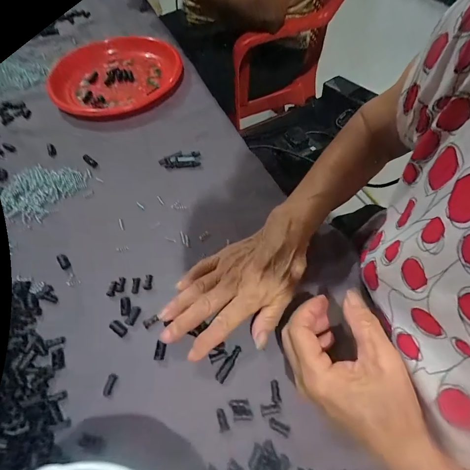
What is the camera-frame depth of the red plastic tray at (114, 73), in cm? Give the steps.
Opposite edges: (47, 92), (182, 61)
Actual size across the view: about 23.7 cm
Apparent size = sqrt((182 - 47)^2 + (92 - 61)^2) = 139 px
Focal length: about 300 px
Distance from the camera = focal length * actual size / apparent size = 300 * 23.7 / 139 = 51.2 cm
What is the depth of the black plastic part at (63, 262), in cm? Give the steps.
Opposite edges: (59, 254), (68, 269)
Actual size across the view: about 2.0 cm
Apparent size = sqrt((68 - 59)^2 + (269 - 254)^2) = 17 px
Distance from the camera = focal length * actual size / apparent size = 300 * 2.0 / 17 = 35.3 cm
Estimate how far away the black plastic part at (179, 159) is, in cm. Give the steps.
Opposite edges: (158, 161), (200, 159)
Actual size across the view: about 5.9 cm
Apparent size = sqrt((200 - 158)^2 + (161 - 159)^2) = 42 px
Distance from the camera = focal length * actual size / apparent size = 300 * 5.9 / 42 = 42.1 cm
